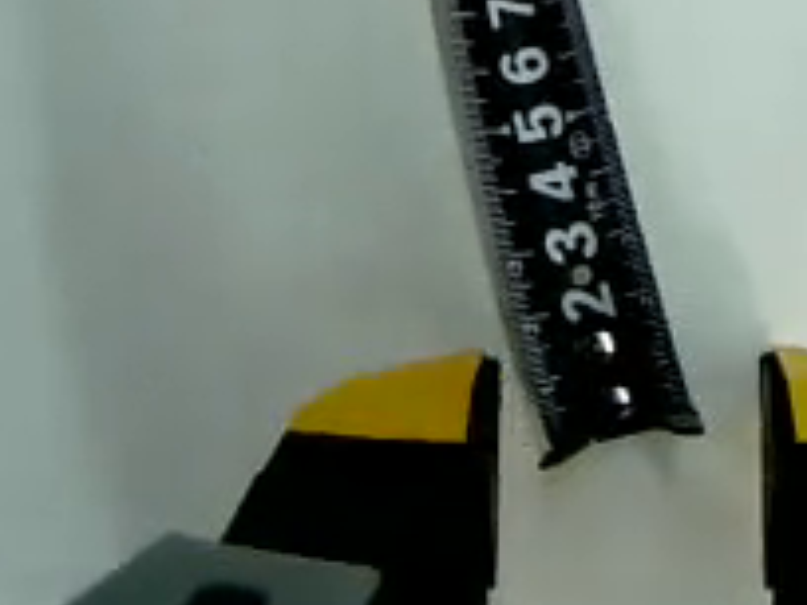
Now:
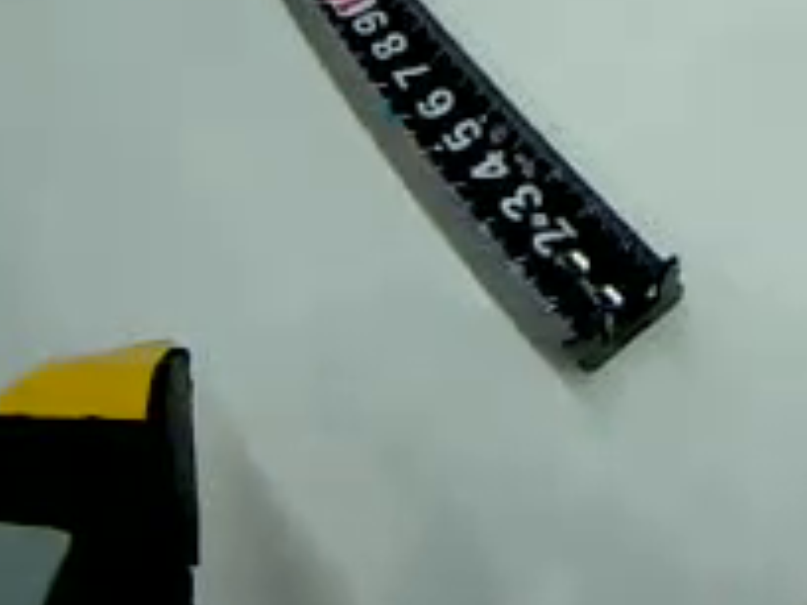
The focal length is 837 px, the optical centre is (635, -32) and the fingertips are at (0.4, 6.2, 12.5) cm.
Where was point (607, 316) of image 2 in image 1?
[602, 422]
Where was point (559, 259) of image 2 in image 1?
[583, 335]
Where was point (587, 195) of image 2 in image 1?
[644, 278]
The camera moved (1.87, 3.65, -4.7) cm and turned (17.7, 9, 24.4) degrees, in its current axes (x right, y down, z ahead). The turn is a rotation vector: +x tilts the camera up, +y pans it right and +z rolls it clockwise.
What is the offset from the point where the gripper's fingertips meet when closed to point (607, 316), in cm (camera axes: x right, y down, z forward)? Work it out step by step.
Same point in image 1: (602, 422)
Lens distortion: significant, but it mostly cancels in the depth
Corrected for the turn = (602, 422) rotated by (-17.7, -9, -24.4) degrees = (753, 825)
Parallax in y = 825 − 316 = 509 px
Pixels from centre = 825 − (-32) = 857 px
Depth = (focal length × move down − pixels from centre × move ahead) ÷ parallax = (837 × 3.65 − 857 × (-4.7)) ÷ 509 = (3055.05 − (-4027.9)) ÷ 509 = 7082.95 ÷ 509 = 13.9 cm
Right of the camera ≈ -0.5 cm
Down from the camera ≈ 6.2 cm
Offset = (right, down, depth) − fingertips = (-0.5, 6.2, 13.9) − (0.4, 6.2, 12.5) = (-0.9, 0.0, 1.4) cm
Is that point where the fingertips would close? maybe
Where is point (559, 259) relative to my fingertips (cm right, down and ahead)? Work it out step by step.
Same point in image 1: (583, 335)
Lens distortion: significant, but it mostly cancels in the depth
Corrected for the turn = (583, 335) rotated by (-17.7, -9, -24.4) degrees = (683, 718)
Parallax in y = 718 − 259 = 459 px
Pixels from centre = 718 − (-32) = 750 px
Depth = (focal length × move down − pixels from centre × move ahead) ÷ parallax = (837 × 3.65 − 750 × (-4.7)) ÷ 459 = (3055.05 − (-3525)) ÷ 459 = 6580.05 ÷ 459 = 14.3 cm
Right of the camera ≈ -1.4 cm
Down from the camera ≈ 5.2 cm
Offset = (right, down, depth) − fingertips = (-1.4, 5.2, 14.3) − (0.4, 6.2, 12.5) = (-1.8, -1.0, 1.8) cm
Is that point where the fingertips would close? no
